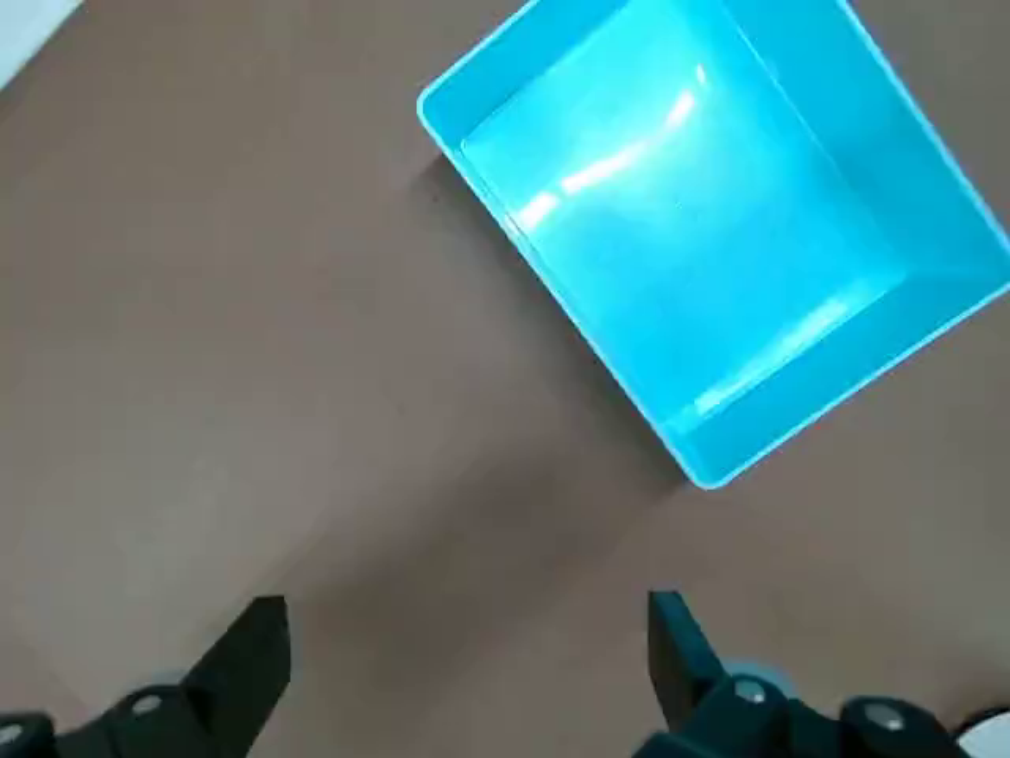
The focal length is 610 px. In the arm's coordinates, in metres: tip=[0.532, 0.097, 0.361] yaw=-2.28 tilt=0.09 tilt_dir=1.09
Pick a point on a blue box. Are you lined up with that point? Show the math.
Blue box: pixel (710, 223)
Spot straight below the gripper: (536, 388)
Gap right in the picture ≈ 0.137 m
Gap up in the picture ≈ 0.132 m
Picture right, in the arm's axes = (cos(yaw), sin(yaw)) = (cos(-2.28), sin(-2.28)) = (-0.651, -0.759)
Picture up, in the arm's axes = (-sin(yaw), cos(yaw)) = (0.759, -0.651)
Move = gap right · picture right + gap up · picture up = 0.137 · (-0.651, -0.759) + 0.132 · (0.759, -0.651) = (0.011, -0.190) m
Target = tip + move = (0.532, 0.097) + (0.011, -0.190) = (0.543, -0.093) m
Distance to move = √(0.011² + (-0.190)²) = 0.190 m
Lined up (within 0.02 m)? 0.190 ≥ 0.02, so no
